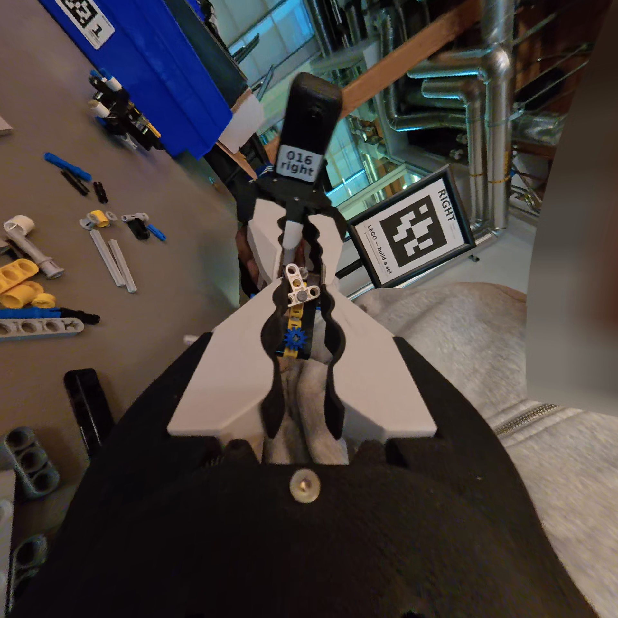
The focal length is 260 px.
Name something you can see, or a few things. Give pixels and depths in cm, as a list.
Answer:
- blue bin (144, 67): 29.3 cm
- white tube (293, 233): 24.0 cm
- grey-sleeved person (435, 334): 27.7 cm
- grey table (166, 267): 21.5 cm
- part-built model (123, 110): 23.3 cm
- framed sign (414, 227): 75.4 cm

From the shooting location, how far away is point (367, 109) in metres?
4.699

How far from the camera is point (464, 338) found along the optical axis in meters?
0.266

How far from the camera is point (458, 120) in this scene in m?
2.785

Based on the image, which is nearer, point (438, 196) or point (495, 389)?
point (495, 389)

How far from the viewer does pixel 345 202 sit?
4.423m

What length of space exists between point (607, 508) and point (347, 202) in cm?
468.7

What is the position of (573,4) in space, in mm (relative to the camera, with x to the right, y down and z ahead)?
(2030, -2341, 1990)

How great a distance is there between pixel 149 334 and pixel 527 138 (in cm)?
319.0

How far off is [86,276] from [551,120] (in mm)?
3042

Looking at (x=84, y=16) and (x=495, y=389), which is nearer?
(x=495, y=389)

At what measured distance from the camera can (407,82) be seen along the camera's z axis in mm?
3330

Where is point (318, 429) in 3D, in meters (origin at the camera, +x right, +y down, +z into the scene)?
(0.007, 0.094, 0.202)

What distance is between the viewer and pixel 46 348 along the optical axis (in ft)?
0.358

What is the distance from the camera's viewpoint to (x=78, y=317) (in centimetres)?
12.3

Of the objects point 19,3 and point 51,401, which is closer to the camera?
point 51,401

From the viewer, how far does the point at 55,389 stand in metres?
0.104

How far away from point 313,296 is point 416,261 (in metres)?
0.724
